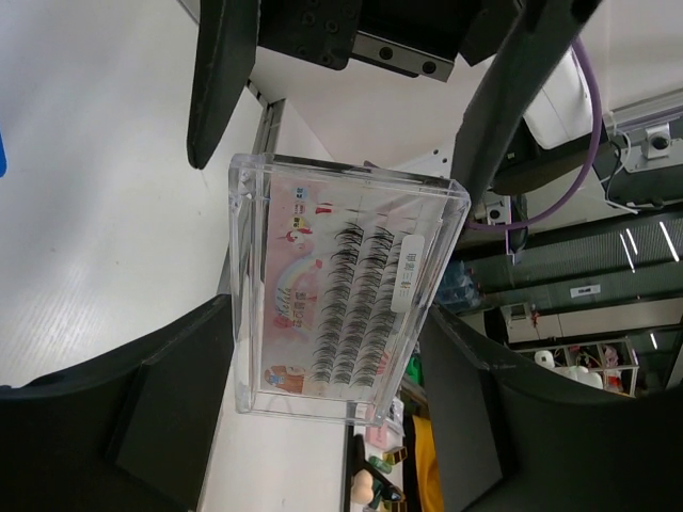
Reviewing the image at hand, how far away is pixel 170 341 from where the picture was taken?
9.9 cm

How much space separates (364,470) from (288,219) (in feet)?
2.477

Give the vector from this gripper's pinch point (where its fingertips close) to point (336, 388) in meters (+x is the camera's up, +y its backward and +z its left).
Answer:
(-0.030, -0.002, -0.004)

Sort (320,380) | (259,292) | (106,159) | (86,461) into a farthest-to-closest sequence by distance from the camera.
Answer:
(106,159), (320,380), (259,292), (86,461)

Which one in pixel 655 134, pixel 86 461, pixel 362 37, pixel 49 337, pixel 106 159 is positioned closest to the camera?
pixel 86 461

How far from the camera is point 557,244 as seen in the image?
4452 mm

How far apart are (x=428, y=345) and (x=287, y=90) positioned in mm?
745

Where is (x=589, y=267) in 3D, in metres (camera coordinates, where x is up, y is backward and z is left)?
(-0.080, -4.539, -2.708)

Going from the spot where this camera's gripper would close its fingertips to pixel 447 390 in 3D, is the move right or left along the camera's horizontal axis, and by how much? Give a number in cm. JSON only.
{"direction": "right", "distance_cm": 3.3}

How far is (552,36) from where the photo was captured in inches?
5.06

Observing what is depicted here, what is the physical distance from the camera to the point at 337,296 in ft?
0.417

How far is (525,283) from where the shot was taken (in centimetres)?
491.4

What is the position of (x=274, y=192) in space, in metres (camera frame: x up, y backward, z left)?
(0.017, -0.107, 0.017)

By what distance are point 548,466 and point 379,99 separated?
0.806m

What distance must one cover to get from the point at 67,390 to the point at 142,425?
20 mm

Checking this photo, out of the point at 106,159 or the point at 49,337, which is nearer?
the point at 49,337

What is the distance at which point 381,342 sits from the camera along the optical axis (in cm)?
13.9

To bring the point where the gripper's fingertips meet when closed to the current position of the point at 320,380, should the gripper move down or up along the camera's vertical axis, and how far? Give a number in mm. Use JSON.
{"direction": "down", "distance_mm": 26}

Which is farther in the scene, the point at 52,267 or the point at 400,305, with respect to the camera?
the point at 52,267

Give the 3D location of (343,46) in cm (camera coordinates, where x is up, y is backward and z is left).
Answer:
(9.0, -17.5, -0.1)

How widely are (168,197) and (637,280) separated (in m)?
5.169

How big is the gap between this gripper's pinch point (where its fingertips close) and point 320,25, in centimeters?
11.4

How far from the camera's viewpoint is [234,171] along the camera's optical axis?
10.5 centimetres

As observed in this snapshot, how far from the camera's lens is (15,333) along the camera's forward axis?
330mm

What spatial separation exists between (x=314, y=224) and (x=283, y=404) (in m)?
0.078

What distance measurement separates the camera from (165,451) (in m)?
0.092
